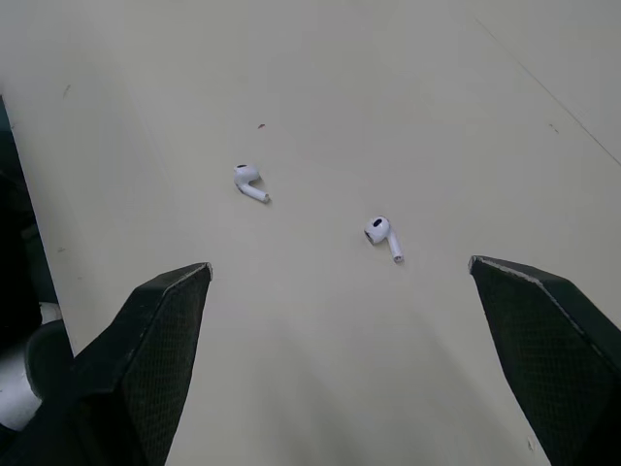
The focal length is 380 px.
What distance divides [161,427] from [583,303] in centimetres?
8.1

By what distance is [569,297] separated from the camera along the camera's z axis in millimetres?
70

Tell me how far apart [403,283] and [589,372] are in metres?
0.154

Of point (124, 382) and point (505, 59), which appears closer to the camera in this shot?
point (124, 382)

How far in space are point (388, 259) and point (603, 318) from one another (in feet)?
0.526

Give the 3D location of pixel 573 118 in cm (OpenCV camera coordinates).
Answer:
(19.6, -8.7, 28.1)

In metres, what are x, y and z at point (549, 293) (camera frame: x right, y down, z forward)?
(0.045, 0.011, 0.071)

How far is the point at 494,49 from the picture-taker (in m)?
0.307

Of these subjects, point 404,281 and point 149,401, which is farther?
point 404,281

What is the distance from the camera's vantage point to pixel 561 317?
6.7 cm

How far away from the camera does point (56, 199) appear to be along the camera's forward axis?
0.829 feet

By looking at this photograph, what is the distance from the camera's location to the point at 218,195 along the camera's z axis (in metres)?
0.243

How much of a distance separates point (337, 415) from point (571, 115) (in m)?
0.276

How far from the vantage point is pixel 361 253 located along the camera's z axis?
22.8cm

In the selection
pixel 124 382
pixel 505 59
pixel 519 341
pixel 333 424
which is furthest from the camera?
pixel 505 59

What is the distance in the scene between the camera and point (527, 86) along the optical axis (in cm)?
29.2

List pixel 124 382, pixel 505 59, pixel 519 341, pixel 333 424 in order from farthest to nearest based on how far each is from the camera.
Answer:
pixel 505 59
pixel 333 424
pixel 519 341
pixel 124 382

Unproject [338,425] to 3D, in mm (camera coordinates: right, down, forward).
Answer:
(11, 84, 165)

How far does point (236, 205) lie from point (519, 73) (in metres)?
0.246

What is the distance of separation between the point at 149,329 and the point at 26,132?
0.956 feet

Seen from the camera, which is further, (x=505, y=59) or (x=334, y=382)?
(x=505, y=59)

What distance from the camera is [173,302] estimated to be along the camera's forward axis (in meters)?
0.076

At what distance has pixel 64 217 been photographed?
0.811 feet
